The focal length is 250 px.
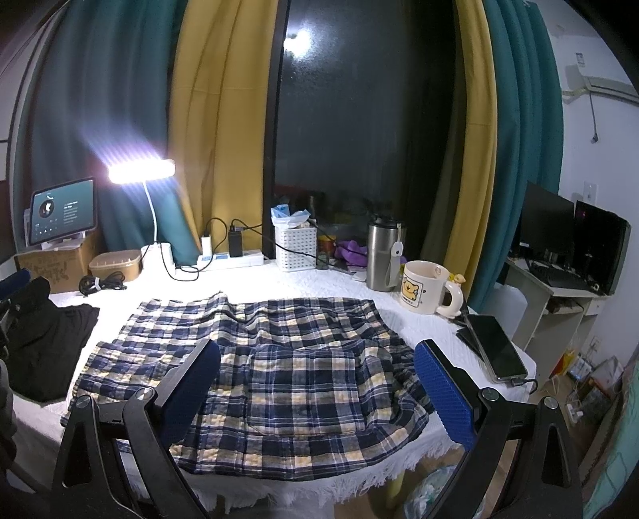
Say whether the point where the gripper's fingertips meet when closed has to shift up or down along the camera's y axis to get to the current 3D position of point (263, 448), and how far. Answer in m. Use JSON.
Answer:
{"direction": "down", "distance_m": 0.133}

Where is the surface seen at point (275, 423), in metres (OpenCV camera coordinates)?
(-0.043, 0.156, 0.219)

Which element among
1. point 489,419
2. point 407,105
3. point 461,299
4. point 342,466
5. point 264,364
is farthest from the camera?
point 407,105

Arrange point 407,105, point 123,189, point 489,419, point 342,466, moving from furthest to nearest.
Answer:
point 407,105 → point 123,189 → point 342,466 → point 489,419

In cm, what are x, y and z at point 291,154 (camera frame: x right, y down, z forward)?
(-7.3, -34.0, 64.4)

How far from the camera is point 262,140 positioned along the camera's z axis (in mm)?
547

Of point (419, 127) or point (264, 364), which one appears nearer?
point (264, 364)

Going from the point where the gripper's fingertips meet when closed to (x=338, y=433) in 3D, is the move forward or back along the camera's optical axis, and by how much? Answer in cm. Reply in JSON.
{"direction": "forward", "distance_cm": 8.1}

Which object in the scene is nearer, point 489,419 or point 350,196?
point 489,419

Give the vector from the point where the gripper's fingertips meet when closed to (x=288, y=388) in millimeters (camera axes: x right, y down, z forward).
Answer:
(-33, 94, 127)

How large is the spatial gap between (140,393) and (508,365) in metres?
0.43

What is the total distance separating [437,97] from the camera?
0.65 metres

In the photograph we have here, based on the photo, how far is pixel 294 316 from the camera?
1.382ft

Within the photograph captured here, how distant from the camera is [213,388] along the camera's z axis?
25.4 cm

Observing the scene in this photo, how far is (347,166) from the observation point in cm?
70.3

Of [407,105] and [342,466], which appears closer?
[342,466]

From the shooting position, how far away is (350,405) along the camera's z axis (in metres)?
0.24

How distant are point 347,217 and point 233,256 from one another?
14.61 inches

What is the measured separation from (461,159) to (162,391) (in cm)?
88.4

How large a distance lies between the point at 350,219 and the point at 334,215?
58 mm

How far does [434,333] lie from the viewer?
39.7 centimetres

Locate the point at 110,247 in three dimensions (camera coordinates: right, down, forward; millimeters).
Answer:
(-638, -81, 557)

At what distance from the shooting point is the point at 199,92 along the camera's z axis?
428 millimetres

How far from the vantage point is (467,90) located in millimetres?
521

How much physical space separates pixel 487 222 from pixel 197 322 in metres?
0.90

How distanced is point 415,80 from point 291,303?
2.826 ft

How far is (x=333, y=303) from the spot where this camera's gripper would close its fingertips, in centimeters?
34.4
